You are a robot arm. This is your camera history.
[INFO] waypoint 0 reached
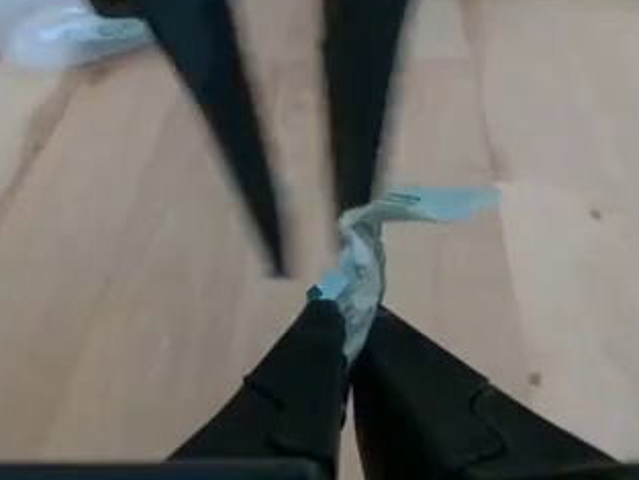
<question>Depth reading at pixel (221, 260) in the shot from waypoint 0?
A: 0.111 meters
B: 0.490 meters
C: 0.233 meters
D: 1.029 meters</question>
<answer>C</answer>
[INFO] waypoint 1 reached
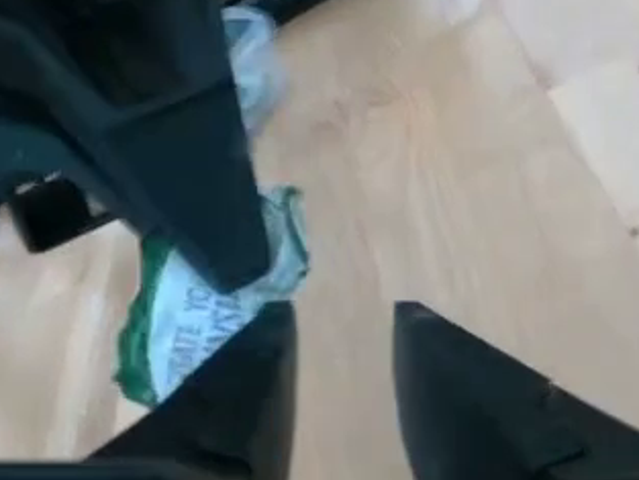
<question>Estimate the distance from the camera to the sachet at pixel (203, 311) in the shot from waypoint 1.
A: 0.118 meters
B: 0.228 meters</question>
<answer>A</answer>
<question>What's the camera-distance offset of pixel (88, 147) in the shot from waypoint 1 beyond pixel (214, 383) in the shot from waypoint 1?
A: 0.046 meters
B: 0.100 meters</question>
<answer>A</answer>
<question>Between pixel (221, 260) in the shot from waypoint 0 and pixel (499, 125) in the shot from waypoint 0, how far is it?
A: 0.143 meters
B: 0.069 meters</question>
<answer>A</answer>
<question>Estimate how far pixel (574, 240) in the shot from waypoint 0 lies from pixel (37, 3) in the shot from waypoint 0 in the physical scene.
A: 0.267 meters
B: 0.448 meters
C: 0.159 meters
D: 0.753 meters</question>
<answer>A</answer>
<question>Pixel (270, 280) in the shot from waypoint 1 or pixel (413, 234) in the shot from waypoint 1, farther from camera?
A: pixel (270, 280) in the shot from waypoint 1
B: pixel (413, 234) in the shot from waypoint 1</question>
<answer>B</answer>
